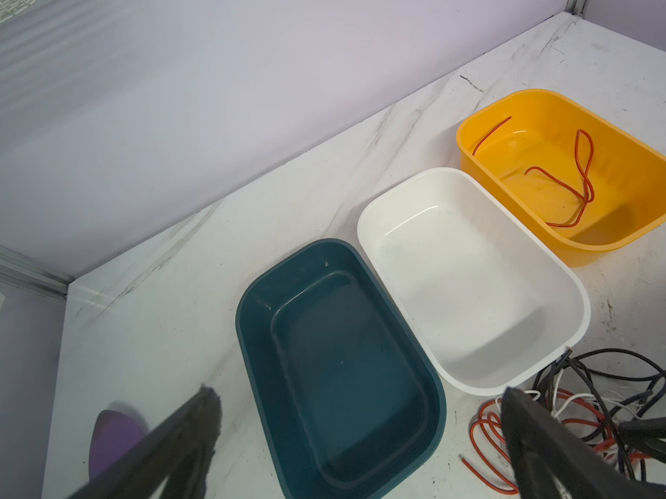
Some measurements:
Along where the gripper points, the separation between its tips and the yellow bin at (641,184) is 27.1 centimeters.
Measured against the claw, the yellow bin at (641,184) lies right.
